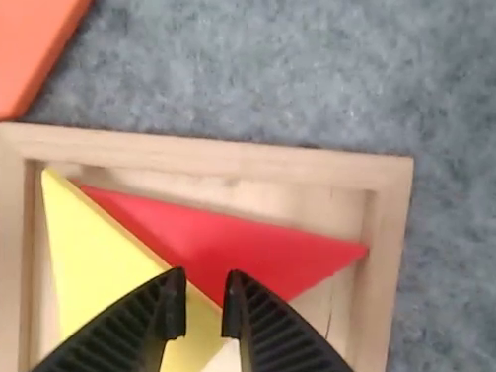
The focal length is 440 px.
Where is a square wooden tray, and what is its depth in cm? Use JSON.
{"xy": [348, 195], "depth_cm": 13.5}
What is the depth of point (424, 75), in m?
0.133
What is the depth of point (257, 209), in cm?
13.5
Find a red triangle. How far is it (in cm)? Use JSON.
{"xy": [210, 243], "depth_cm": 13.0}
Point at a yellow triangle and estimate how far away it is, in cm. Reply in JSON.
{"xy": [101, 261], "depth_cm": 12.6}
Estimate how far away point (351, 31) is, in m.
0.131
